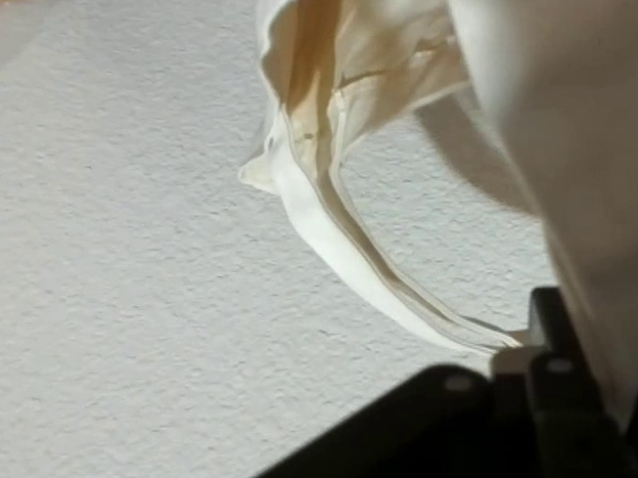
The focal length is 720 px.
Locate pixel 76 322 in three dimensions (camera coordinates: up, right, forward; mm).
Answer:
(-62, -174, 566)

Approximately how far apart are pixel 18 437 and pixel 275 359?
0.190m

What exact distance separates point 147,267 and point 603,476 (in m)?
0.508

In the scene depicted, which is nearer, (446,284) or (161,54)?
(446,284)

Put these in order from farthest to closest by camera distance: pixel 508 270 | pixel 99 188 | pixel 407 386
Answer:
pixel 99 188
pixel 508 270
pixel 407 386

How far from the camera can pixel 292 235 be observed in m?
0.532

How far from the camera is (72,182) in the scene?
0.639m

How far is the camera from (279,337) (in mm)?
495

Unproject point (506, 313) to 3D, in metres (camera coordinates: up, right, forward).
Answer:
(-0.047, 0.118, 0.442)

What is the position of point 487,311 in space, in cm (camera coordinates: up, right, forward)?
(-4.6, 10.7, 44.7)

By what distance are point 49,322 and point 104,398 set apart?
3.42 inches

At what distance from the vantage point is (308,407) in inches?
18.21

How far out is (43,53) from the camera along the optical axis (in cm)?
73.7

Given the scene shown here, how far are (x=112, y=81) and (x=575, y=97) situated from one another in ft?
1.929

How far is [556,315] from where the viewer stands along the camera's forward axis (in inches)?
5.67

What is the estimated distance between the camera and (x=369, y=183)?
0.531 meters

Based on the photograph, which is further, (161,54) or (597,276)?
(161,54)

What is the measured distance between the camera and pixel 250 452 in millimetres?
463

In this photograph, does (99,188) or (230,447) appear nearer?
(230,447)

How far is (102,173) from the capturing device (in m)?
0.632

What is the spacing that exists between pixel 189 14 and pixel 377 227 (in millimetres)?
311

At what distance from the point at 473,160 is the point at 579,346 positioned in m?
0.389

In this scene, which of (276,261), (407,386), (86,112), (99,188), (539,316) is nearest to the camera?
(407,386)
